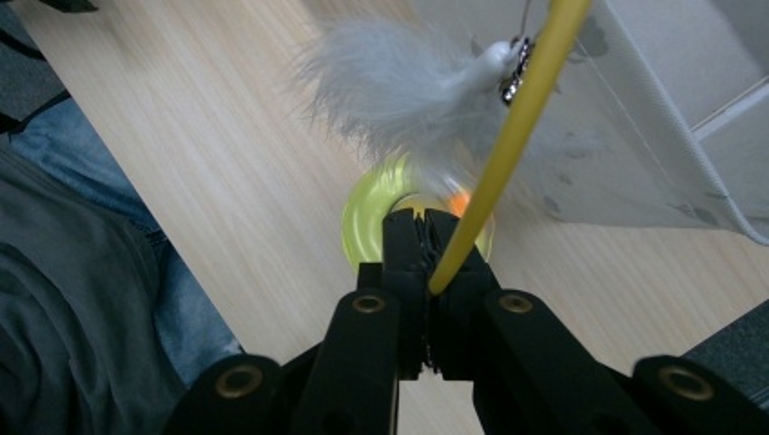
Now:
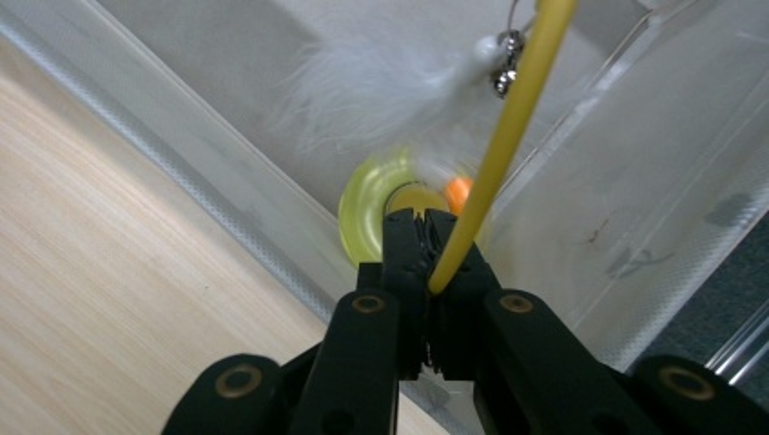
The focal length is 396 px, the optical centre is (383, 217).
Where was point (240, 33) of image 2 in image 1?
out of view
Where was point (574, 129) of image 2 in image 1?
[721, 126]
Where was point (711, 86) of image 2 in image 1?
out of view
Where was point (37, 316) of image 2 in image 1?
[238, 160]
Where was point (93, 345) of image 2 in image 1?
[275, 196]
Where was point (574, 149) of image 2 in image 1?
[728, 135]
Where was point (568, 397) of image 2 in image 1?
on the gripper
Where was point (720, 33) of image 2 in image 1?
out of view
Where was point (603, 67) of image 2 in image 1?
[758, 83]
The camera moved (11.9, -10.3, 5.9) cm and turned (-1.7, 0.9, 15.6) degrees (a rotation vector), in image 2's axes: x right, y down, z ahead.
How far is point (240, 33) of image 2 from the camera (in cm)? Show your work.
In image 1: out of view, so can't triangulate
Depth ≈ 29.1 cm
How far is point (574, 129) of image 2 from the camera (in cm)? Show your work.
In image 1: (721, 126)
Lens distortion: small
Without the rotation = (721, 126) rotated by (1.7, -0.9, -15.6) degrees = (676, 28)
Shift in x = 676 - 574 = 102 px
Pixels from centre = 676 - 383 = 293 px
Depth = (focal length × move right - pixels from centre × move ahead) / shift = (396 × 11.9 - 293 × 5.9) / 102 = (4712.4 - 1728.7) / 102 = 2983.7 / 102 = 29.3 cm
